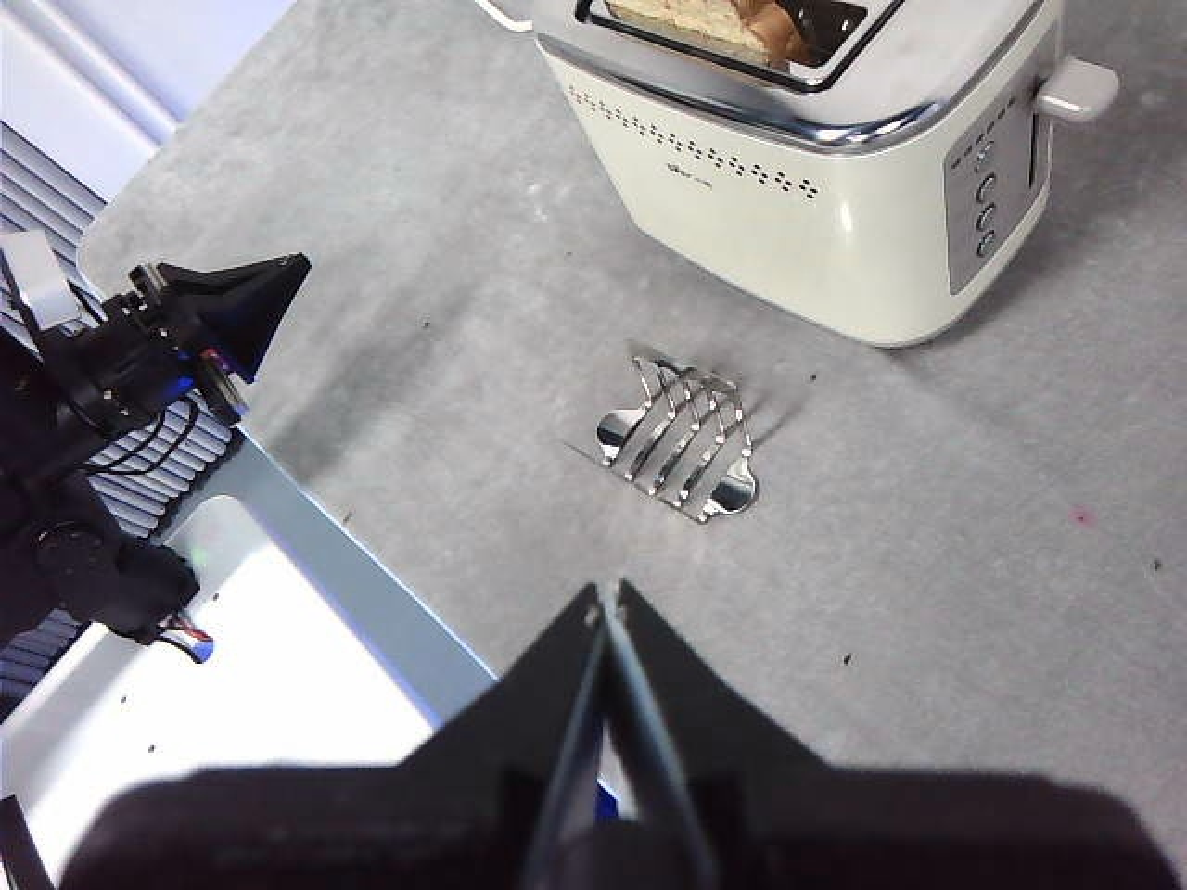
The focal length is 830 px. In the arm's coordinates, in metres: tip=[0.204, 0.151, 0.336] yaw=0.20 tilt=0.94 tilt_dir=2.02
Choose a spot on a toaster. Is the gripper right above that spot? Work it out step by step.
Toaster: at (859, 180)
Spot straight below the gripper: (823, 844)
Error right in the picture ≈ 0.058 m
Error up in the picture ≈ 0.233 m
Picture right, in the arm's axes = (cos(yaw), sin(yaw)) = (cos(0.20), sin(0.20)) = (0.980, 0.199)
Picture up, in the arm's axes = (-sin(yaw), cos(yaw)) = (-0.199, 0.980)
Move = error right * picture right + error up * picture up = 0.058 * (0.980, 0.199) + 0.233 * (-0.199, 0.980) = (0.010, 0.240) m
Target = tip + move = (0.204, 0.151) + (0.010, 0.240) = (0.214, 0.391) m
Distance to move = sqrt(0.010^2 + 0.240^2) = 0.240 m
Lined up (within 0.02 m)? 0.240 >= 0.02, so no
